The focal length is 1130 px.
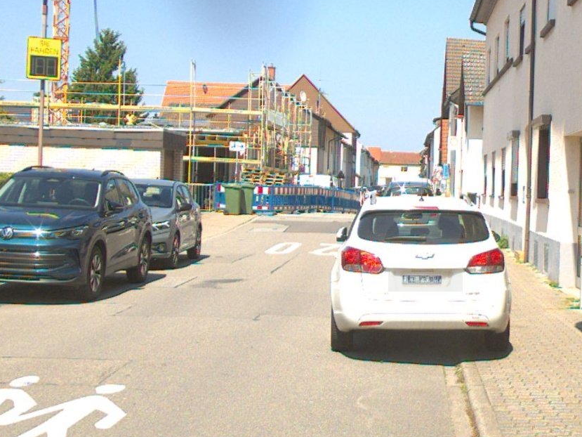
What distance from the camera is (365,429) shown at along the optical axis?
7.64 metres

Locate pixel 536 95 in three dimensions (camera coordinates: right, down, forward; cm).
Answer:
(506, -242, 2308)

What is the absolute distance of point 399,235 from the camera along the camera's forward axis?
11.4 m

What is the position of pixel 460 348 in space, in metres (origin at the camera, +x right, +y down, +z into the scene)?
(1.71, 1.26, 11.40)

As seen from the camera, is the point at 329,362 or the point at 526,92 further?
the point at 526,92

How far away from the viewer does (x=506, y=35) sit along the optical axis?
31.8 metres

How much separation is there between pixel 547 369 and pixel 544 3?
13.5m

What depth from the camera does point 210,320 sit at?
1326 cm

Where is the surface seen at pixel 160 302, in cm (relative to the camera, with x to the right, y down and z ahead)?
(-172, 106, 1548)

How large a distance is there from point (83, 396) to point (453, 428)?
277cm

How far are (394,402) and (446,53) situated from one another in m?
62.2

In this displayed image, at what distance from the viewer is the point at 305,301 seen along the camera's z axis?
1554cm

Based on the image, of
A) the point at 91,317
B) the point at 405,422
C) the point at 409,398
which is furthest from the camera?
the point at 91,317

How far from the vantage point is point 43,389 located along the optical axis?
879 centimetres

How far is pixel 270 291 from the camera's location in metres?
17.0

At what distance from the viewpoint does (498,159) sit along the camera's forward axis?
32.4 metres

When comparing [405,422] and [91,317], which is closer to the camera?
[405,422]

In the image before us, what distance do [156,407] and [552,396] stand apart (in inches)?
117

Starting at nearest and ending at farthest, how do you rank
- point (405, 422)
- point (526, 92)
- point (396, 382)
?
point (405, 422), point (396, 382), point (526, 92)

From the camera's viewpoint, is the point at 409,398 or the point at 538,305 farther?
the point at 538,305

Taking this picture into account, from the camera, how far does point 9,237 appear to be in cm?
1472

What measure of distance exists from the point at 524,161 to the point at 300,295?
10.2 m

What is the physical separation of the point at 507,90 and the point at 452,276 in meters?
20.6
